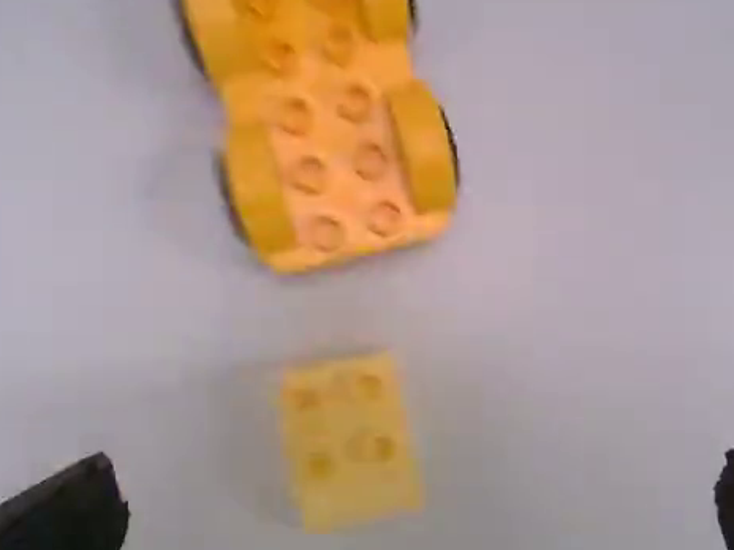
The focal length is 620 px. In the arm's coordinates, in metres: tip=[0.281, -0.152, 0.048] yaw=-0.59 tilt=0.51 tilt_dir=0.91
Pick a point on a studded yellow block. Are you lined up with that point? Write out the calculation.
Studded yellow block: at (348, 446)
Going straight down, the gripper lands at: (409, 395)
Error right in the picture ≈ -0.017 m
Error up in the picture ≈ -0.010 m
Picture right, in the arm's axes = (cos(yaw), sin(yaw)) = (cos(-0.59), sin(-0.59)) = (0.831, -0.556)
Picture up, in the arm's axes = (-sin(yaw), cos(yaw)) = (0.556, 0.831)
Move = error right × picture right + error up × picture up = -0.017 × (0.831, -0.556) + (-0.010) × (0.556, 0.831) = (-0.020, 0.001) m
Goal = tip + move = (0.281, -0.152) + (-0.020, 0.001) = (0.261, -0.151) m
Distance to move = √((-0.020)² + 0.001²) = 0.02002 m
Lined up (within 0.02 m)? 0.02002 ≥ 0.02, so no
